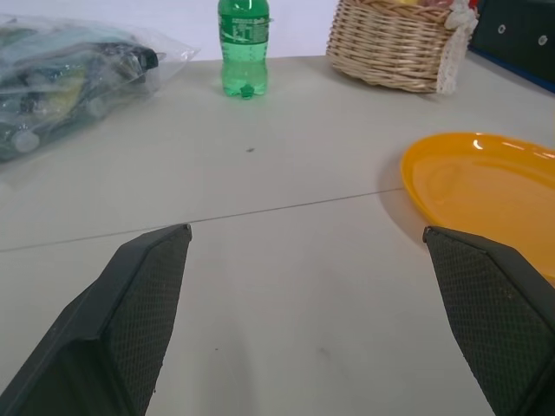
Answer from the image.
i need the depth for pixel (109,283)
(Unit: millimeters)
It's about 66 mm away.
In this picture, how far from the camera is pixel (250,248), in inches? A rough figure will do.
Around 10 in.
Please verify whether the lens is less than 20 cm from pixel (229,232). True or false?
False.
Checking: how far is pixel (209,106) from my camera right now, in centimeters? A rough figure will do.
About 44 cm from the camera.
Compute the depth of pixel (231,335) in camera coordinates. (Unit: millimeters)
It's 196 mm away.
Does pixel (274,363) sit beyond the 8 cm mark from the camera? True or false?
True.
